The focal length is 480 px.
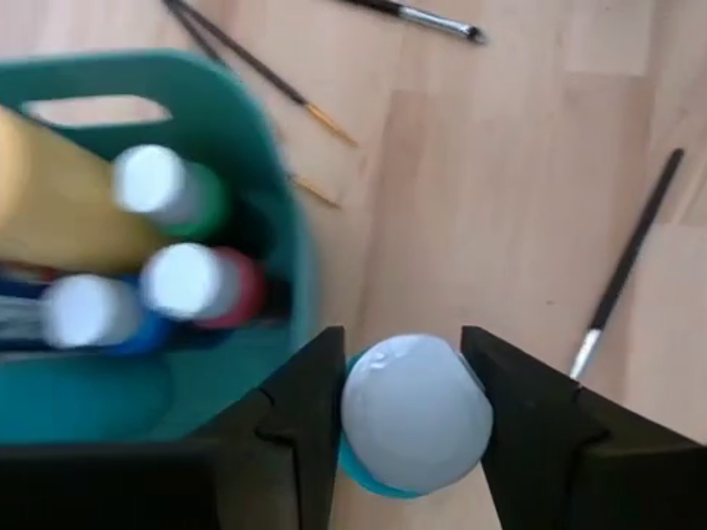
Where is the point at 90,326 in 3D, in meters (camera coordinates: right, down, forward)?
(-0.096, 0.022, 0.175)

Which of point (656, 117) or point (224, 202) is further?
point (656, 117)

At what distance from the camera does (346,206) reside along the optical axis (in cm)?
27.1

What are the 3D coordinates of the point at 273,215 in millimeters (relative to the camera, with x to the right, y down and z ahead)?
(-45, -28, 271)

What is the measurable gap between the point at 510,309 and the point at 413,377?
0.568 feet

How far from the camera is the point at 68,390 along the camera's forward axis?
20.4 cm

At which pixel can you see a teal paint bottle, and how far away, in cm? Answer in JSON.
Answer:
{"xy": [413, 415], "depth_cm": 8.6}

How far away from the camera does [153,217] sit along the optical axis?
7.29 inches

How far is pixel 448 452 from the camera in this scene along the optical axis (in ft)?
0.277

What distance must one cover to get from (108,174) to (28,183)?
0.136 ft

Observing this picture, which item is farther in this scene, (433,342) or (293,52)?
(293,52)

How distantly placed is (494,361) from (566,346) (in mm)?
178

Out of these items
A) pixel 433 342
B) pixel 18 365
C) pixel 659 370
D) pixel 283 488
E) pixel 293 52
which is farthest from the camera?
pixel 293 52

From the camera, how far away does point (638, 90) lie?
0.252m

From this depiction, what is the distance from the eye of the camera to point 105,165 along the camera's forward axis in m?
0.196

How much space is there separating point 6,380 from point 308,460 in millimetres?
165

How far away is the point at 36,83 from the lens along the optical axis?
0.607ft

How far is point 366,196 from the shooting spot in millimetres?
270
